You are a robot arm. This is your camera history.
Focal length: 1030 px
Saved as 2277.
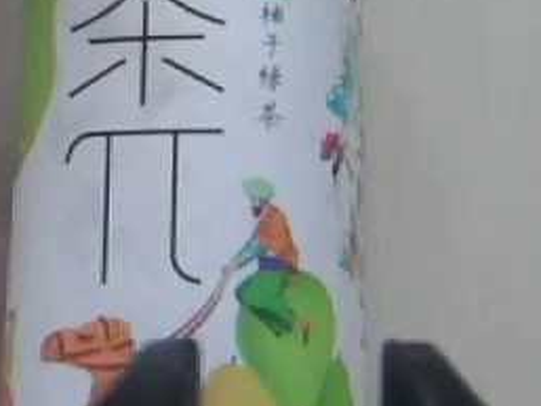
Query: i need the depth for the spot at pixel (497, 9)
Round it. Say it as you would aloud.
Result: twenty-two centimetres
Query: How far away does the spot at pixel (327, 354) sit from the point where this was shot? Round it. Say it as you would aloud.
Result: seventeen centimetres
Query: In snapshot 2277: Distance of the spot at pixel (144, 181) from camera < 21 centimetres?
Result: yes
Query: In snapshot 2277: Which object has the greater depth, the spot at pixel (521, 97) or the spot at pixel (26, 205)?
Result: the spot at pixel (521, 97)
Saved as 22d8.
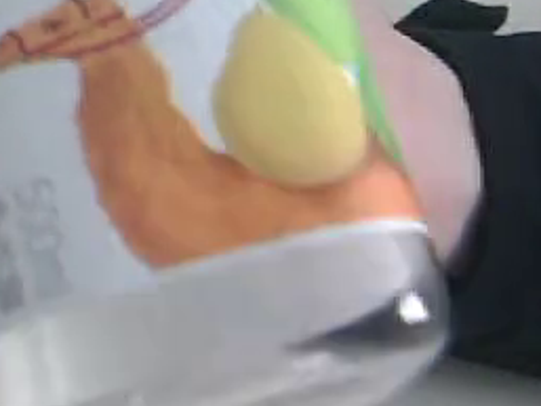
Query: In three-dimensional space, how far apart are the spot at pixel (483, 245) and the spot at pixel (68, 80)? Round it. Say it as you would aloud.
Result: fourteen centimetres
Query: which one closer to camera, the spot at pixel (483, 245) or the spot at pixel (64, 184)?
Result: the spot at pixel (64, 184)
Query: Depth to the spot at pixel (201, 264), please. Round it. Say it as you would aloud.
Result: eleven centimetres
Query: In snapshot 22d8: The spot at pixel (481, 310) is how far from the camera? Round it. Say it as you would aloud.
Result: twenty-four centimetres
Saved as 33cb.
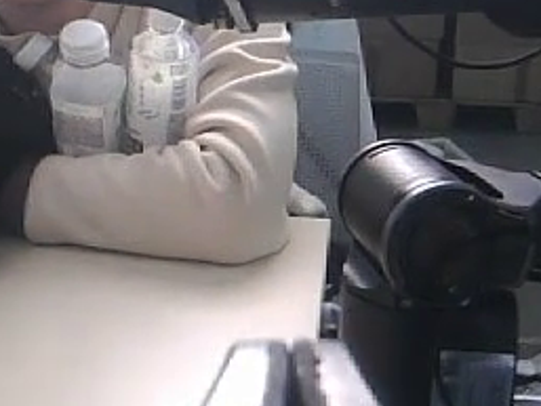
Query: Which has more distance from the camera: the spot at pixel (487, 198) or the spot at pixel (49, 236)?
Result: the spot at pixel (49, 236)
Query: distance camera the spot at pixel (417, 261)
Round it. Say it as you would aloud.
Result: forty-nine centimetres
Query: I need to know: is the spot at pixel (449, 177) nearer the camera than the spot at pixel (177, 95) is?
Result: yes
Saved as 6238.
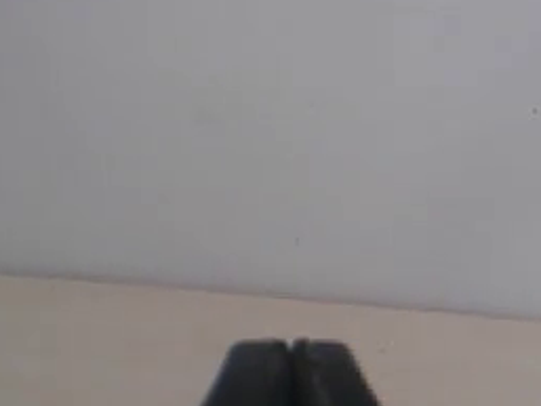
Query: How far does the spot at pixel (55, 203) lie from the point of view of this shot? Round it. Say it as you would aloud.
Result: sixty-nine centimetres
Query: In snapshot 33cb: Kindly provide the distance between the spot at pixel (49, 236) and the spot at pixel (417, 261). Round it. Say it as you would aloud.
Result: forty-eight centimetres
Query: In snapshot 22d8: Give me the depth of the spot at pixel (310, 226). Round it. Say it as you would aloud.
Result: eleven centimetres
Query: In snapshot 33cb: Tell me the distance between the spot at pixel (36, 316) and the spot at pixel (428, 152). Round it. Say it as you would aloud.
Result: thirty-four centimetres
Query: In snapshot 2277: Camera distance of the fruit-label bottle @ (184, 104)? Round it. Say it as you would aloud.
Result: sixteen centimetres
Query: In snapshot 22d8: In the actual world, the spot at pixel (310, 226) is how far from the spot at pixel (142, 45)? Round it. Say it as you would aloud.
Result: three centimetres
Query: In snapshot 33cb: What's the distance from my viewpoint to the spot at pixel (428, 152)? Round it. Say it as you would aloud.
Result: fifty-five centimetres
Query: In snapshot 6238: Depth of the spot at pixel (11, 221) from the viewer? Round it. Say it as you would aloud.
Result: sixty-nine centimetres
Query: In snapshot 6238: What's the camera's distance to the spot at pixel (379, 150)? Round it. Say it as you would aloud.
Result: seventy-two centimetres
